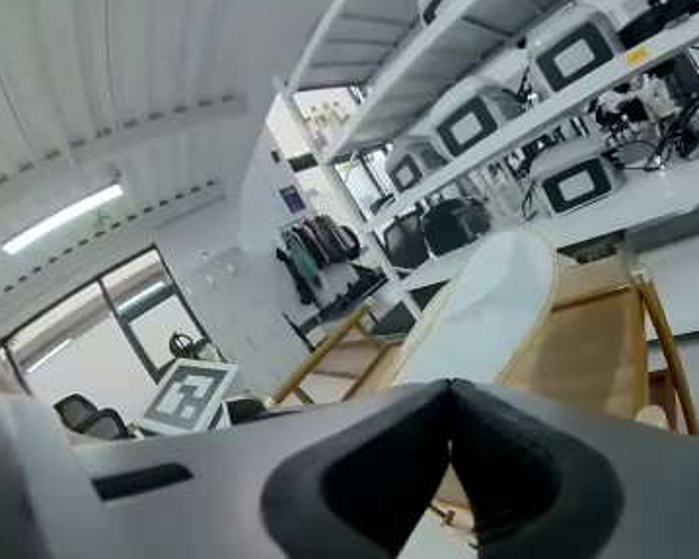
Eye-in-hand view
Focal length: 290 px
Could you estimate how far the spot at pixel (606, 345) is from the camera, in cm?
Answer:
Approximately 27.8 centimeters
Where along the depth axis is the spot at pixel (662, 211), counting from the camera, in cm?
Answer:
Approximately 49.0 centimeters
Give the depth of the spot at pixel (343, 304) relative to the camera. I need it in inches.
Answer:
Approximately 175.6 inches
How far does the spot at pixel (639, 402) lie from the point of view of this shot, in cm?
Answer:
Approximately 18.5 centimeters
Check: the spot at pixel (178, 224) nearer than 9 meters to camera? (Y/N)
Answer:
Y
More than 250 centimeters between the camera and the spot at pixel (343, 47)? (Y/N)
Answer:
N
